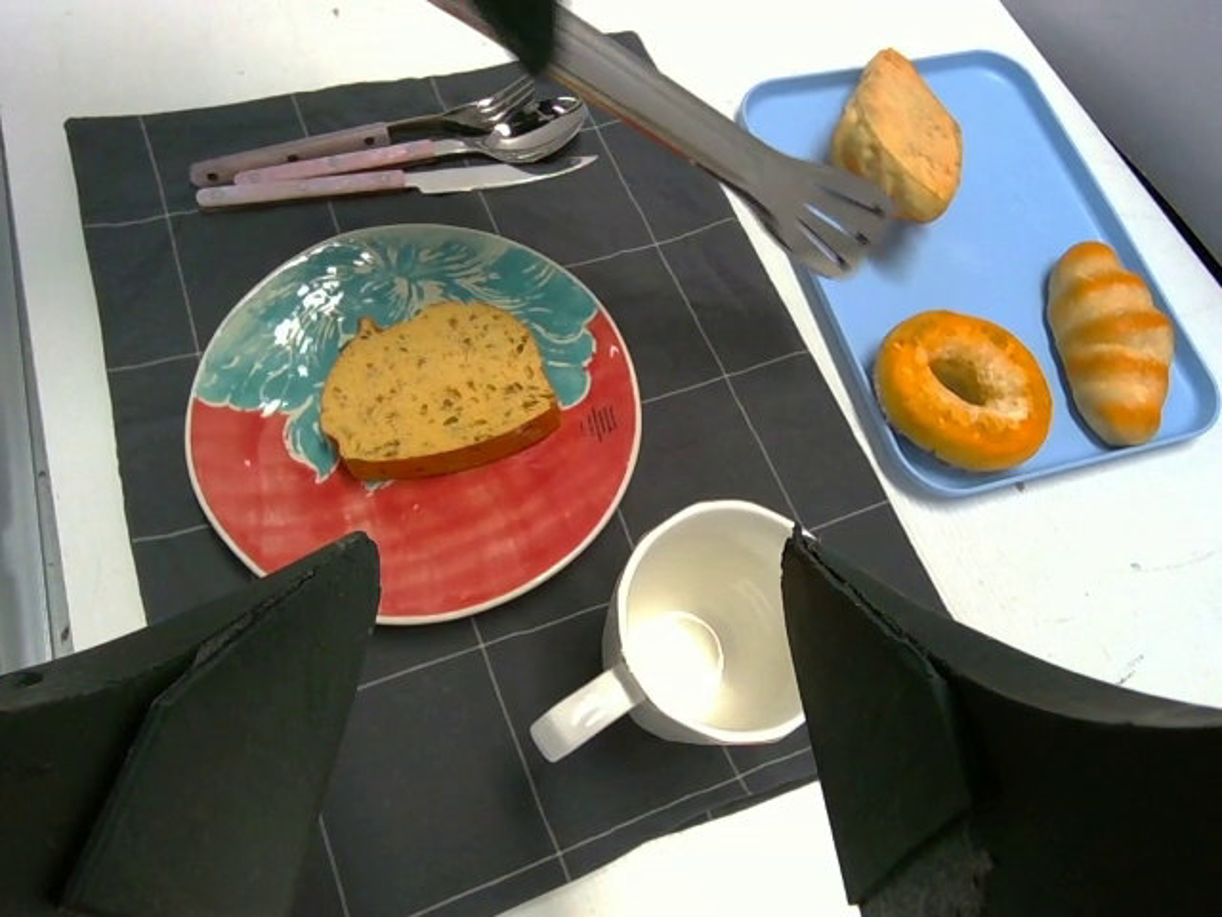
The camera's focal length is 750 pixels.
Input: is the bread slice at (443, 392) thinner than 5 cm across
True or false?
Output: false
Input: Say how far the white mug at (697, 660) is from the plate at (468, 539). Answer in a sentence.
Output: They're about 12.2 cm apart.
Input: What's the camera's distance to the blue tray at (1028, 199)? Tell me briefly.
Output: Looks like 49.3 cm.
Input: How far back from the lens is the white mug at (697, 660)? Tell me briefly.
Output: Around 34.8 cm.
